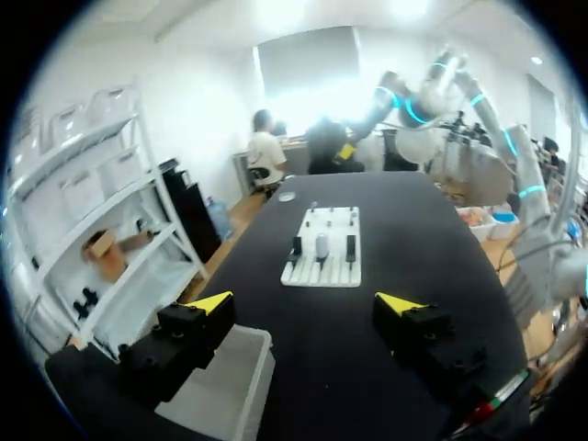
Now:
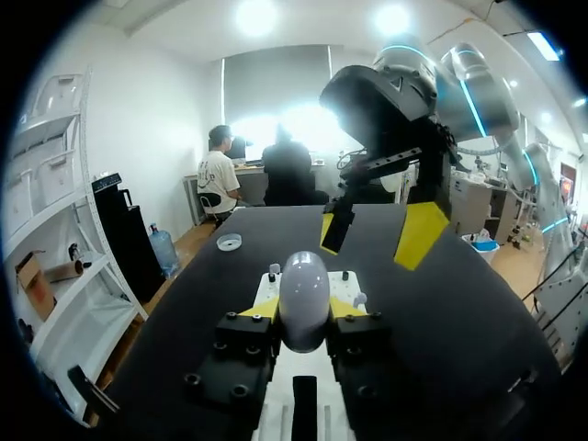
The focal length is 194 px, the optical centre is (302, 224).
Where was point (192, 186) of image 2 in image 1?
[242, 162]
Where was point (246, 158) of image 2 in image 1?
[288, 135]
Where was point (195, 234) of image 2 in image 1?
[246, 204]
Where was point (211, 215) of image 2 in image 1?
[261, 186]
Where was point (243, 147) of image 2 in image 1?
[284, 128]
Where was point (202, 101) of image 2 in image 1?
[240, 86]
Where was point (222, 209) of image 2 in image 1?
[272, 180]
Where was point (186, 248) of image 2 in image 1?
[238, 216]
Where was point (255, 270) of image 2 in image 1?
[304, 209]
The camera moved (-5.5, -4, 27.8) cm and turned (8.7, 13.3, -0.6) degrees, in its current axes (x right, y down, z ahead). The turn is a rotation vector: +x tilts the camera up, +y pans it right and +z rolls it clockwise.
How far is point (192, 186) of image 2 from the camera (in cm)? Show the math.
Match in image 1: (242, 162)
Lens distortion: too large to triangulate
Depth by eye ≈ 213.2 cm
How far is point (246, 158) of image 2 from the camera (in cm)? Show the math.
Match in image 1: (288, 135)
Lens distortion: too large to triangulate
Depth by eye ≈ 234.0 cm
